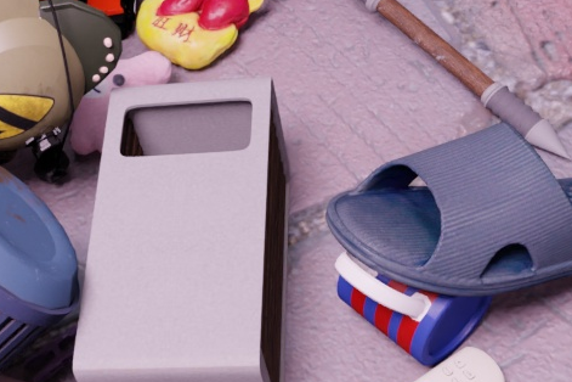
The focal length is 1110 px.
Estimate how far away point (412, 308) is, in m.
0.696
